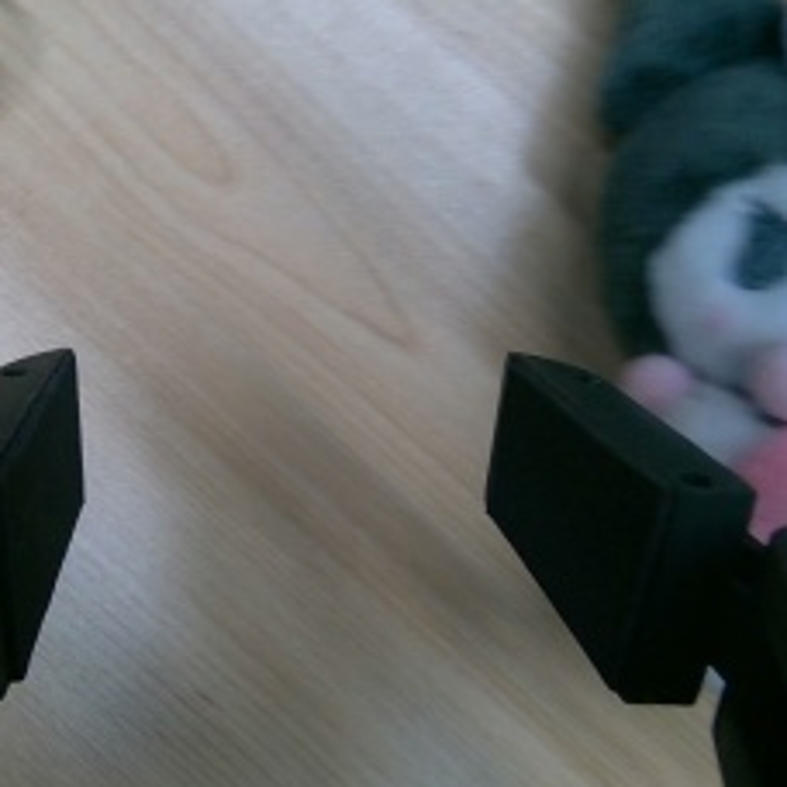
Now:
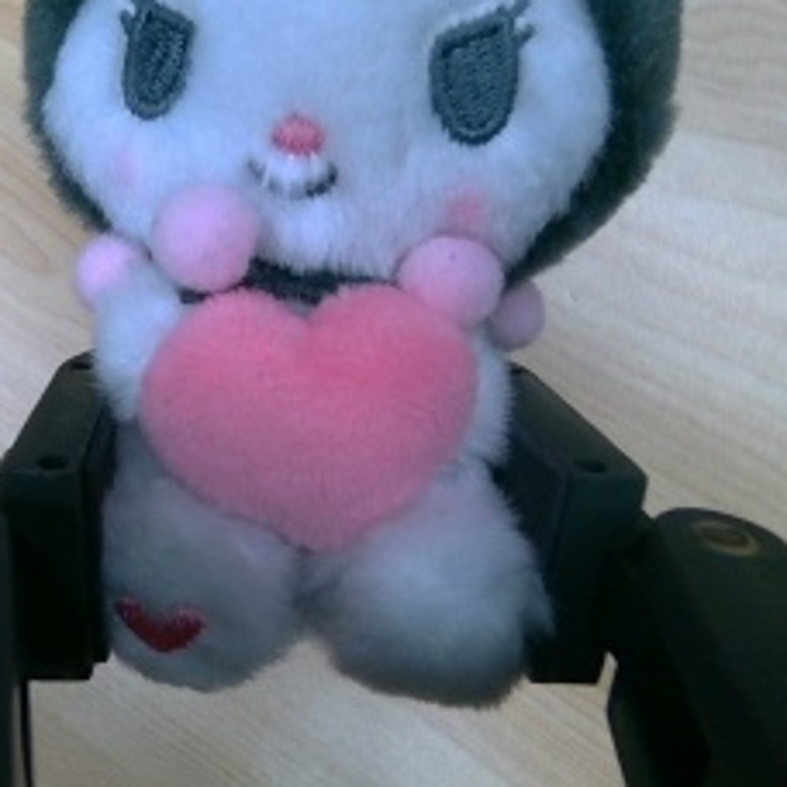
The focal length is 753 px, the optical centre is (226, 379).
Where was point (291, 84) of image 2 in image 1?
moved
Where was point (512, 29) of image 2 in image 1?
out of view
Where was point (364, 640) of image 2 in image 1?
moved
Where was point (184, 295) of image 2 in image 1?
moved
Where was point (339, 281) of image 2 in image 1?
moved
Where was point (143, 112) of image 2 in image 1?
moved
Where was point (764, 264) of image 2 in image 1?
out of view
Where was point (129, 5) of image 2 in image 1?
moved
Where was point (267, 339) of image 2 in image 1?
moved
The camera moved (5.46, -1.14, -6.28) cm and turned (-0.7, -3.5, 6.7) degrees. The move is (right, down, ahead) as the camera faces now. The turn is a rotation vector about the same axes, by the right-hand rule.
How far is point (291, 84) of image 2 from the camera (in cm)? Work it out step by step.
In image 1: it moved, so can't triangulate
Estimated depth ≈ 7.7 cm
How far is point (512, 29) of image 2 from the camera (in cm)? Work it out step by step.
In image 1: out of view, so can't triangulate
Estimated depth ≈ 7.4 cm
